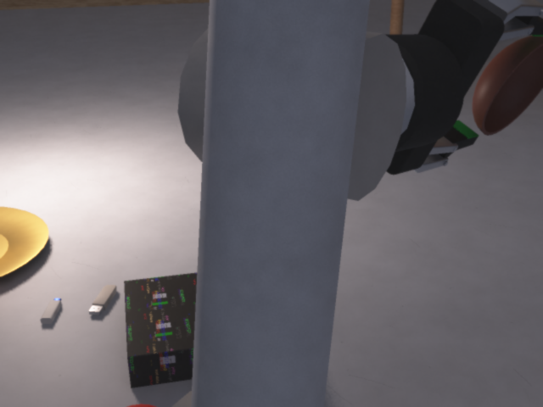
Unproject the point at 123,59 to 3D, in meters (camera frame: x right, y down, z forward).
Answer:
(-0.405, -0.393, 1.872)

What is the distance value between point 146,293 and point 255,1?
1.618 feet

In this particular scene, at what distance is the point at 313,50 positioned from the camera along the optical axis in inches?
10.26

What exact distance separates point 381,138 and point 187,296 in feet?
1.259

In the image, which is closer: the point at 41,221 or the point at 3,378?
the point at 3,378

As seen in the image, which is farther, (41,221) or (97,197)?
(97,197)

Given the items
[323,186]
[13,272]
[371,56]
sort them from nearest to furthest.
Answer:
[323,186] < [371,56] < [13,272]

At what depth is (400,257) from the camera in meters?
0.841

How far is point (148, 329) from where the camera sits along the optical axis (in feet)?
2.119

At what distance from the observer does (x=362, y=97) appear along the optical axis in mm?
338

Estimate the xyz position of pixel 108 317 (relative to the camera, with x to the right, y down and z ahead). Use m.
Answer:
(-0.173, 0.121, 0.727)

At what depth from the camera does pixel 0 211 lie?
0.943m

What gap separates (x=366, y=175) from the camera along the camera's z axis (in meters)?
0.362

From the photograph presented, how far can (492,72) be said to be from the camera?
20.90 inches

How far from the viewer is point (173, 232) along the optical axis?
90.8 centimetres

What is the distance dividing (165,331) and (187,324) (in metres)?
0.023

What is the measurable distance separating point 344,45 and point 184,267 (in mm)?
588
